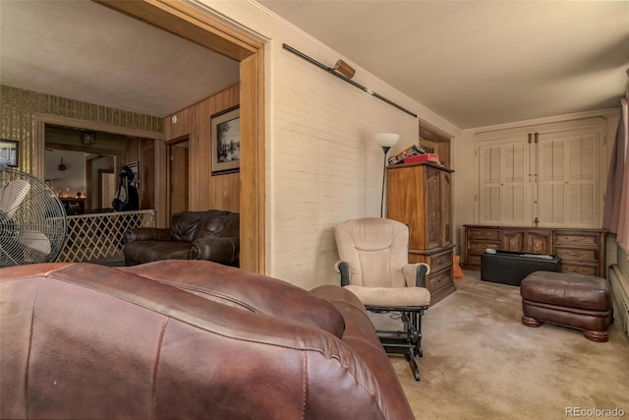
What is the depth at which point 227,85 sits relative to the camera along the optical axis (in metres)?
3.94

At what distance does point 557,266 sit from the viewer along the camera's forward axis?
3.95m

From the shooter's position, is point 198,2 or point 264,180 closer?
point 198,2

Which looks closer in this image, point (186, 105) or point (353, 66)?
point (353, 66)

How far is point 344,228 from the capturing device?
2588 millimetres

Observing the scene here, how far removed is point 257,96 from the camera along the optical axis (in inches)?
90.2

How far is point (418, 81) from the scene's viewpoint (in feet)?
11.4

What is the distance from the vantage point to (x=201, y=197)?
4695 mm

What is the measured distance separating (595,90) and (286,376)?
5.04 metres

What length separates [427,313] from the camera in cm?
303

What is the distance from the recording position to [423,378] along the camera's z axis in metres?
1.87

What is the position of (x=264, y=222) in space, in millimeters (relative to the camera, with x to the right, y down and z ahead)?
(-371, 96, 2260)

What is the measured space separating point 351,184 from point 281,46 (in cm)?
141

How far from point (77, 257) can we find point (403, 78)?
549 centimetres

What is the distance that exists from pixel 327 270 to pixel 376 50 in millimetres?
2087

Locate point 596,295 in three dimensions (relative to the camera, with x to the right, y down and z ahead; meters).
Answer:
(2.23, 0.68, 2.39)

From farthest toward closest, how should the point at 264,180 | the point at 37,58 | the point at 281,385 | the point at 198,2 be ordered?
the point at 37,58 → the point at 264,180 → the point at 198,2 → the point at 281,385

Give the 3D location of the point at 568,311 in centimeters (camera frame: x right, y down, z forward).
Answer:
(211, 84, 251)

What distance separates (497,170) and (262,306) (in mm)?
5719

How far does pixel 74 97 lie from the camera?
4.35m

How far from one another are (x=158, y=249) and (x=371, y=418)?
3.45m

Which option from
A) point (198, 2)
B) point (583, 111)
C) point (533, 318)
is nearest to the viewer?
point (198, 2)

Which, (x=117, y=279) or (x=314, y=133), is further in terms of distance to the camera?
(x=314, y=133)
